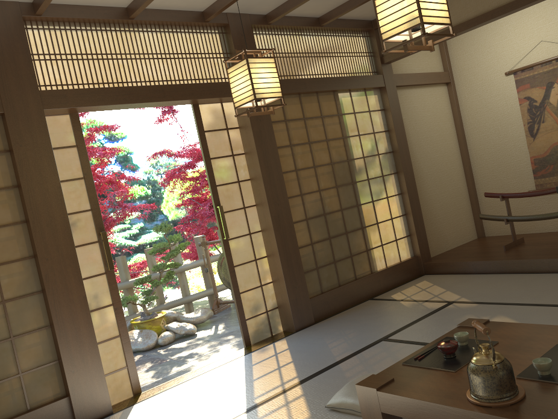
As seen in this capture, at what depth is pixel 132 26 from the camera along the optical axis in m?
4.35

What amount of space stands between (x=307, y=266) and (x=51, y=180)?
2536 millimetres

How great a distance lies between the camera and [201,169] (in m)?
11.4

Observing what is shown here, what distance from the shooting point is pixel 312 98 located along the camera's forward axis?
5.54 metres

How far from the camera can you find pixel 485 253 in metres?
6.03

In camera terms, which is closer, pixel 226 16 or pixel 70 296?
pixel 70 296

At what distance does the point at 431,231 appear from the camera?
6.54 m

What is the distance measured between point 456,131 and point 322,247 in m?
2.91

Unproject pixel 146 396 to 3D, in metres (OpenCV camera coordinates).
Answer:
(-1.01, 1.43, 4.06)

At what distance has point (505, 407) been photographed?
6.60 ft

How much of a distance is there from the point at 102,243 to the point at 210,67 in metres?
1.85

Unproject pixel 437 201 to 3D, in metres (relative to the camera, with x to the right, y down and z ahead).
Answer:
(1.98, -0.10, 6.69)

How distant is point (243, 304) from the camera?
4878mm

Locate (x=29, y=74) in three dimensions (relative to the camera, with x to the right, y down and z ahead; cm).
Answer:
(-175, -94, 372)

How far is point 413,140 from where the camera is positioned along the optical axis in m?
6.51

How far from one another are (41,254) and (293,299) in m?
2.28

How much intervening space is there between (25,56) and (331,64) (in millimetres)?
3162

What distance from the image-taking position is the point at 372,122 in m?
6.08

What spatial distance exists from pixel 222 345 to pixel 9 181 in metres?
2.69

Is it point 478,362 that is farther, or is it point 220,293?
point 220,293

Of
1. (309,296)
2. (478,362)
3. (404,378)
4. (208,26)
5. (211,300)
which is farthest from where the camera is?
(211,300)

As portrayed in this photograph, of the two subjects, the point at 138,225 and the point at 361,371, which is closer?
the point at 361,371

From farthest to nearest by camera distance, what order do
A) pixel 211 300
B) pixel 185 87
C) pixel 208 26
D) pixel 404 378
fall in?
pixel 211 300
pixel 208 26
pixel 185 87
pixel 404 378
